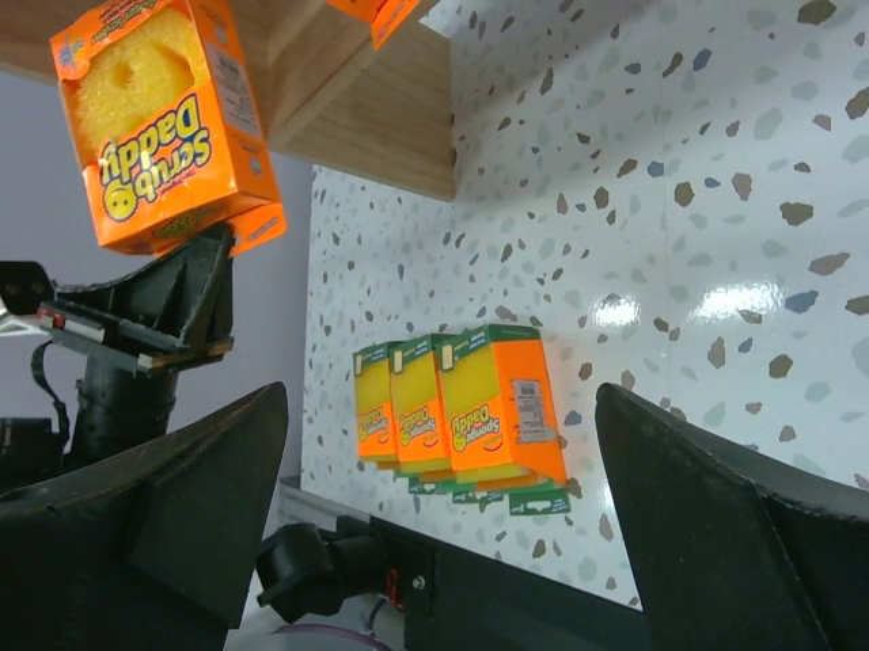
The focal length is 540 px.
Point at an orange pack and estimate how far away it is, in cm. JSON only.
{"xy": [155, 87], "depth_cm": 29.7}
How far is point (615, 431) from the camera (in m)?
0.133
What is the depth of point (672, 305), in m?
0.391
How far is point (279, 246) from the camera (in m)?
0.870
